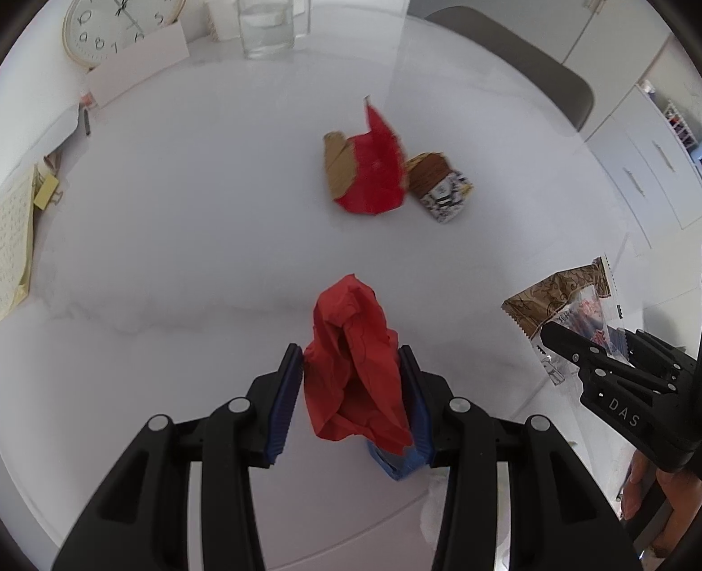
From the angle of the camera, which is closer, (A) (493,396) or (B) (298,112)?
(A) (493,396)

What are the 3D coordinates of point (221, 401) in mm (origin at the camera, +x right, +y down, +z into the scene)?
(-92, 83, 169)

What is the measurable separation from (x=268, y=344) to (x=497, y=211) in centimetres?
24.3

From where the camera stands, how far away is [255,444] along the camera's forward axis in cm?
6.3

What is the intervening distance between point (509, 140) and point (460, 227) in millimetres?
189

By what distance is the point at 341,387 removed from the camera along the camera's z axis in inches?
3.80

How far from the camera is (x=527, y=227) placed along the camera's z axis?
24.3 centimetres

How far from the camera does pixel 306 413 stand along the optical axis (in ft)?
0.570

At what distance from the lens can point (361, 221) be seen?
8.71 inches

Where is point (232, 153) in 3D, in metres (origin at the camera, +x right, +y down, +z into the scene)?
(-0.116, -0.130, 0.232)

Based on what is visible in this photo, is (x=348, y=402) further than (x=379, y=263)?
No

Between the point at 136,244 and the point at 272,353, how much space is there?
16.6cm

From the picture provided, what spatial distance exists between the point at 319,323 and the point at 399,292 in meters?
0.115

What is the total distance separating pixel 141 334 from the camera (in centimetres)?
17.4

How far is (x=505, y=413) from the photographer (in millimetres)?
185

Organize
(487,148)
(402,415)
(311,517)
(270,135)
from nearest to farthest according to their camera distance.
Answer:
(402,415)
(311,517)
(270,135)
(487,148)

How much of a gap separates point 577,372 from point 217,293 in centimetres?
27.6

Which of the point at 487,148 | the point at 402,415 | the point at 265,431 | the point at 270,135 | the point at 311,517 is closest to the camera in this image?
the point at 265,431

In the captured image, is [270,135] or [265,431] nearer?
[265,431]

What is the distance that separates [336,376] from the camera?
0.318 ft

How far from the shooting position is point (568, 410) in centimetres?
19.0

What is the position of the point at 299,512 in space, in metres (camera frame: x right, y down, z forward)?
(-0.037, 0.166, 0.149)

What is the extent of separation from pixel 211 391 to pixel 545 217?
36.7cm
